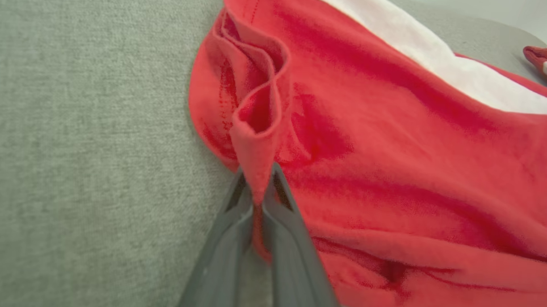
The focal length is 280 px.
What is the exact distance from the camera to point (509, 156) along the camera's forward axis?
0.162 m

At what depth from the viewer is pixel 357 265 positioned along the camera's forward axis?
99 millimetres

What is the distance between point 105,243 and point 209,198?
0.031 meters

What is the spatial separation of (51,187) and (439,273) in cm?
13.0

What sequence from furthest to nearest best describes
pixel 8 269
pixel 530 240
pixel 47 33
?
pixel 530 240 → pixel 47 33 → pixel 8 269

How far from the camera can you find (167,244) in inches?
3.04

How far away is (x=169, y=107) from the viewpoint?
97mm

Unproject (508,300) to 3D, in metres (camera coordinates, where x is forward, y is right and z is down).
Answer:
(0.114, 0.093, 0.058)

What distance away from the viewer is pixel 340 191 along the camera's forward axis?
108mm

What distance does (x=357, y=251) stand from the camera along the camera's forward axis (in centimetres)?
10.2

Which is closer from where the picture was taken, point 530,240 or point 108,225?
point 108,225

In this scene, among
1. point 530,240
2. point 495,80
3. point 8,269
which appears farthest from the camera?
point 495,80

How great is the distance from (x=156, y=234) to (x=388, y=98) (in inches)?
4.95

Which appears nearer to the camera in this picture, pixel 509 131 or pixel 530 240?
pixel 530 240

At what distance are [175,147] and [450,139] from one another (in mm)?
139

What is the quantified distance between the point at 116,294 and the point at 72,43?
0.291 ft

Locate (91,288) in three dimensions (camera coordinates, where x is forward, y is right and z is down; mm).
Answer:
(66, -46, 34)

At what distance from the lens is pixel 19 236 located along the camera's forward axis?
65mm

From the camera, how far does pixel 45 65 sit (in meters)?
0.087

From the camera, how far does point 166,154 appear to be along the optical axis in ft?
0.290

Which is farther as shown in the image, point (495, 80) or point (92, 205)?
point (495, 80)

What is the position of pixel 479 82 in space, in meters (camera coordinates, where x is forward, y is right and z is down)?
(0.181, 0.131, -0.045)

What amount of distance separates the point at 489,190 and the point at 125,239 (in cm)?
16.2
